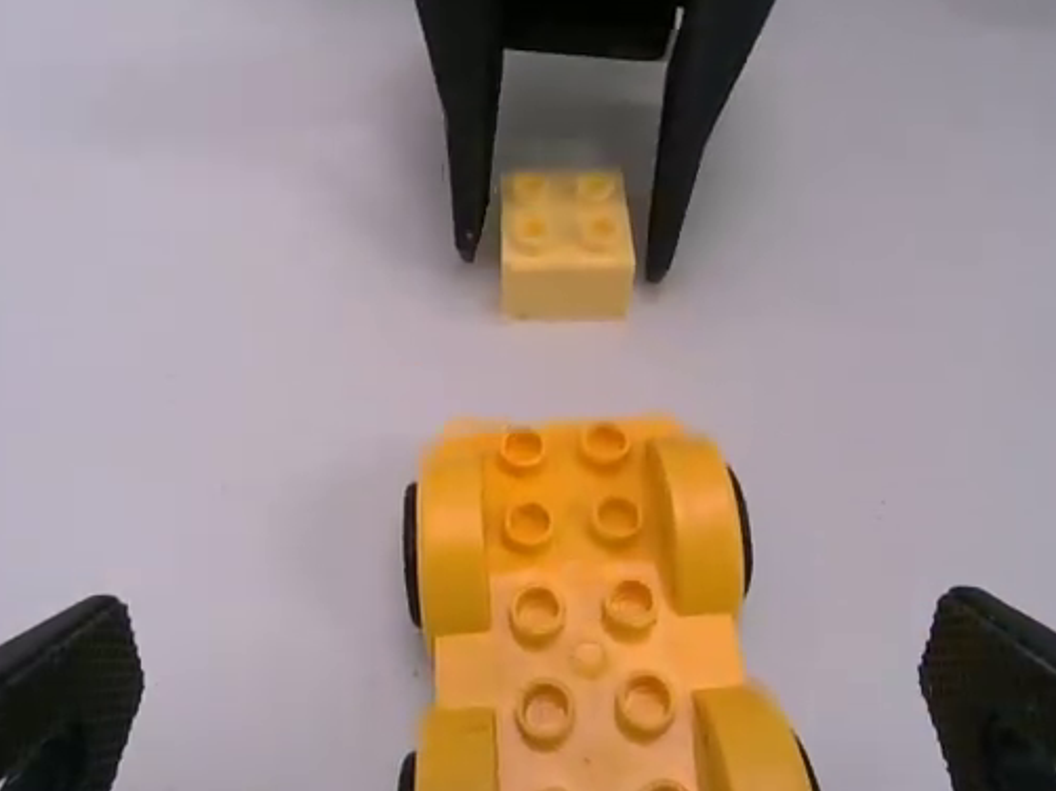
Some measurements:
Quick check: width of the pale yellow block at [569, 264]? Roughly is fine.
=> 32 millimeters.
Could you work out the distance between the yellow curved block at [752, 773] and the pale yellow block at [569, 264]? Roughly is fine.
=> 118 millimeters.
